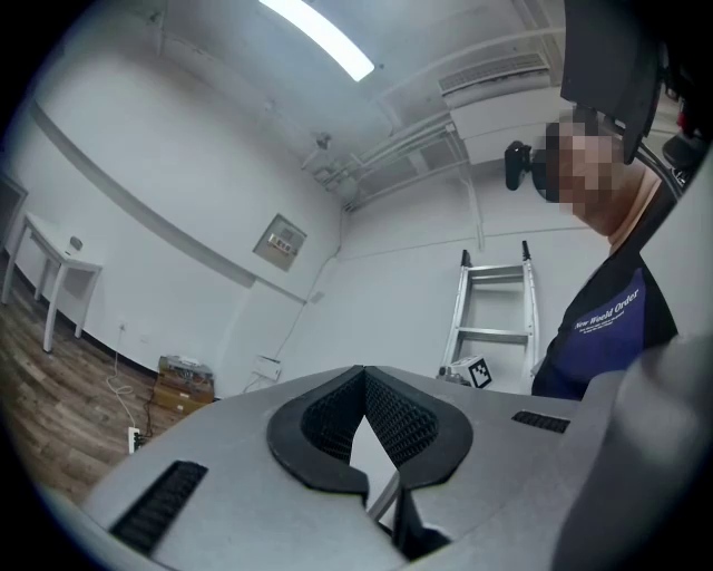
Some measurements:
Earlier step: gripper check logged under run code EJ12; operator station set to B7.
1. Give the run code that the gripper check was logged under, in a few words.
Run code EJ12
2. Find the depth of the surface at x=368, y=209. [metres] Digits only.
2.45
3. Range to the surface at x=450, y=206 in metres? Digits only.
1.43
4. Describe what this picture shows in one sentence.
A fisheye view over a gripper's dark textured jaws shows a white-walled room with a ladder, a small white table, a cardboard box on a wooden-look floor, and a person in a dark printed shirt at the right.
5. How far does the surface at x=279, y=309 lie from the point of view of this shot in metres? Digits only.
1.93
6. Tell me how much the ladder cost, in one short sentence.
I can't tell the ladder's price from the photo.
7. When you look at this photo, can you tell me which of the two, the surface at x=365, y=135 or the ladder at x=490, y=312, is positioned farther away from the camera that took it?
surface at x=365, y=135
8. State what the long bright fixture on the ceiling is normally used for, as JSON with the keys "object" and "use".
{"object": "ceiling light", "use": "lighting up a room"}
